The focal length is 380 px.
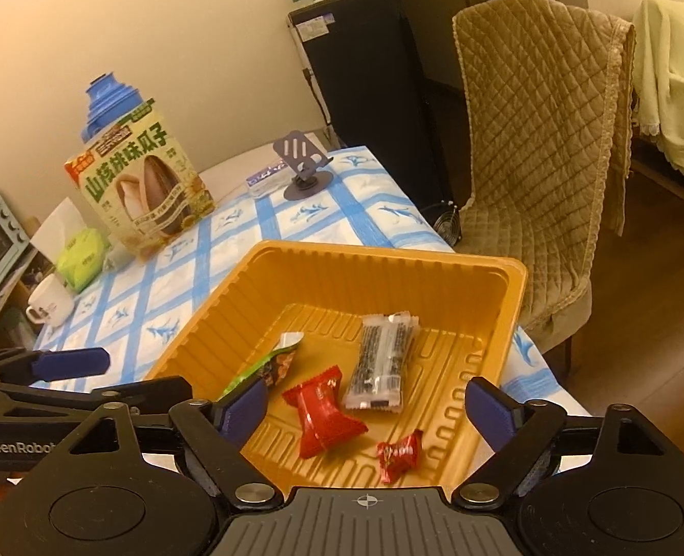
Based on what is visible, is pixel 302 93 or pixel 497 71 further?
pixel 302 93

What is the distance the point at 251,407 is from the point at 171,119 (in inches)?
51.79

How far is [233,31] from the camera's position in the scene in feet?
3.37

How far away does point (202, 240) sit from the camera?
0.62 meters

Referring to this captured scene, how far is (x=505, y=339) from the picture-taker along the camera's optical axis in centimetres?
21.2

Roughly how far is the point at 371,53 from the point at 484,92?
34.2 centimetres

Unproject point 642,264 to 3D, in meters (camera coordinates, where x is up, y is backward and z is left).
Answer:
(0.060, -1.102, -1.109)

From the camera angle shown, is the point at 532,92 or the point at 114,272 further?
the point at 114,272

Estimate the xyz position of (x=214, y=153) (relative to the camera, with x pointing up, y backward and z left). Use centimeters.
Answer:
(43.9, -125.6, 45.3)

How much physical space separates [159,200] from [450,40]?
2694 millimetres

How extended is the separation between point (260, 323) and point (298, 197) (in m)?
0.28

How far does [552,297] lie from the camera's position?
69.2 cm

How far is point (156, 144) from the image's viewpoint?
582 mm

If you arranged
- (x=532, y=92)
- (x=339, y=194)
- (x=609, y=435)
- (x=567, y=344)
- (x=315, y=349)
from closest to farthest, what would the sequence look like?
(x=609, y=435), (x=315, y=349), (x=339, y=194), (x=532, y=92), (x=567, y=344)

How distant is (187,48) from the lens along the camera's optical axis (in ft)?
3.34

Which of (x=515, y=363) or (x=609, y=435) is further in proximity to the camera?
(x=515, y=363)

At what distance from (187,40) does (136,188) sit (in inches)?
29.83

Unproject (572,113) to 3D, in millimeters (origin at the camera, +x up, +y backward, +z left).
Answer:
(287, -528, -389)

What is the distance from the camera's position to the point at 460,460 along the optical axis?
0.17 m

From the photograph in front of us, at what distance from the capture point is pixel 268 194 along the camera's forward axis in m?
0.65

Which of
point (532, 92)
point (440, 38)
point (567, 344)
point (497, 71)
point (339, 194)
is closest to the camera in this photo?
point (339, 194)

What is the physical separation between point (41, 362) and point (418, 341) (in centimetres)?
28.0

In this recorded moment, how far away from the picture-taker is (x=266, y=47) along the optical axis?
42.82 inches
